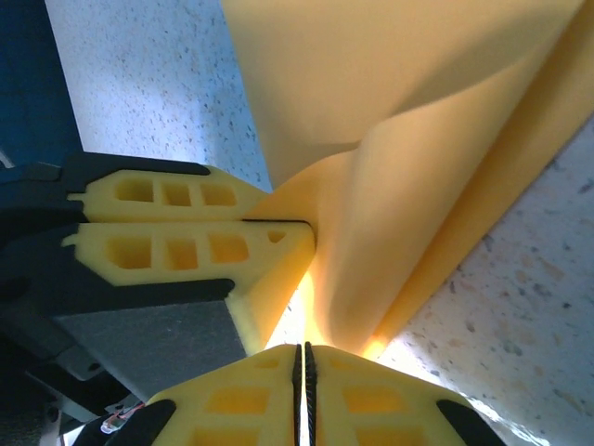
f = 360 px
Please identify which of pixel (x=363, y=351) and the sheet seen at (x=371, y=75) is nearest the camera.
sheet seen at (x=371, y=75)
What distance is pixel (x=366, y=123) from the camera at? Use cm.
8.8
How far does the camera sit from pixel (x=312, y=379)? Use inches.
2.9
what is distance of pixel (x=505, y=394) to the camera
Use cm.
7.6
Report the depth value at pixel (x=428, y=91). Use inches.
2.8
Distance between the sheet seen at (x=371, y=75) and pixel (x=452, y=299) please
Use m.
0.054
